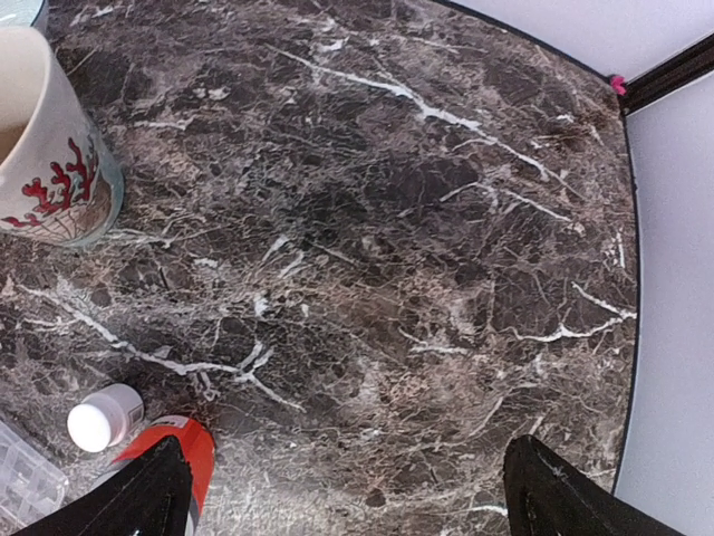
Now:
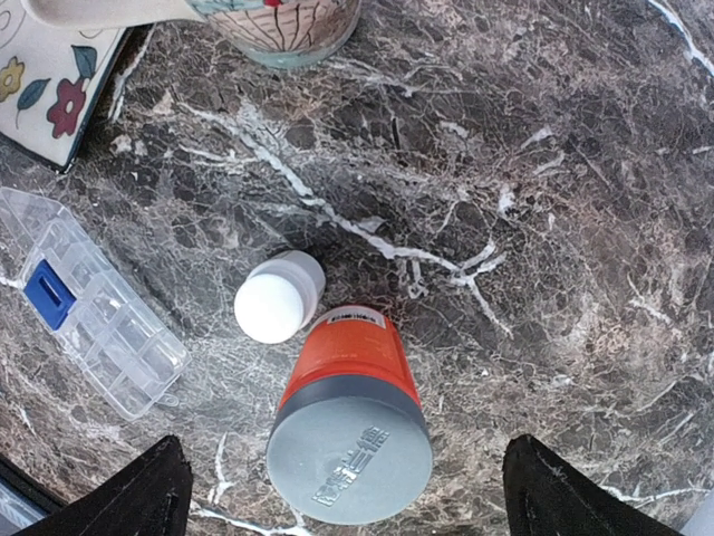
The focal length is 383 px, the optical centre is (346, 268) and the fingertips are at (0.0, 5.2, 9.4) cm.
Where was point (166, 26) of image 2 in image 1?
out of view
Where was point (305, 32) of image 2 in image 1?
[73, 228]
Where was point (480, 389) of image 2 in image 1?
[295, 458]
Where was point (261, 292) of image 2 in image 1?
[80, 418]
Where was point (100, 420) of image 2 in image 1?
out of view
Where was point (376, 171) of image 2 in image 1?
[156, 311]
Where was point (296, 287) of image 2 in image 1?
[103, 412]
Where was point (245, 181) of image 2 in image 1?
[72, 338]
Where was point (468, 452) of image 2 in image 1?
[312, 513]
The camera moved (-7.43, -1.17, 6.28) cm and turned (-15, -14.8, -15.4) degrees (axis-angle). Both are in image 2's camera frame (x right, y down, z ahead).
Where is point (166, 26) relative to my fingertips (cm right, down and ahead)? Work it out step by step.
In image 1: out of view, so can't triangulate
Depth ~ 18.1 cm
Right of the camera ~ -10.8 cm
Down from the camera ~ -14.6 cm
From the fingertips = (right, down, depth) - fingertips = (-10.8, -14.6, 18.1) - (0.0, 5.2, 9.4) = (-10.8, -19.8, 8.7) cm
Between the fingers? no
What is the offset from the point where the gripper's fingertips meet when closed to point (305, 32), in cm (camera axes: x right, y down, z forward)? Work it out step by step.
In image 1: (73, 228)
Lens distortion: too large to triangulate
Depth ~ 13.9 cm
Right of the camera ~ -1.7 cm
Down from the camera ~ -9.9 cm
From the fingertips = (right, down, depth) - fingertips = (-1.7, -9.9, 13.9) - (0.0, 5.2, 9.4) = (-1.7, -15.1, 4.5) cm
Between the fingers? no
